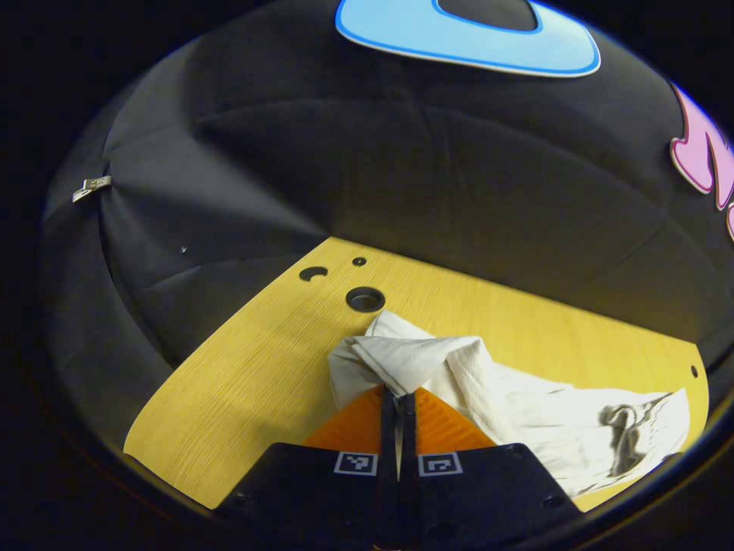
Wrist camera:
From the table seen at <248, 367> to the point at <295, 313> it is 10.0 cm.
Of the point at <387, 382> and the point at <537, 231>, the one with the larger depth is the point at <537, 231>.
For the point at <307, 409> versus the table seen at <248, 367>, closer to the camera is the point at <307, 409>.
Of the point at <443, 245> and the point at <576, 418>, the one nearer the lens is the point at <576, 418>.
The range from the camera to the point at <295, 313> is 29.2 cm.
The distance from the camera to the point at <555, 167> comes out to 17.3 cm.
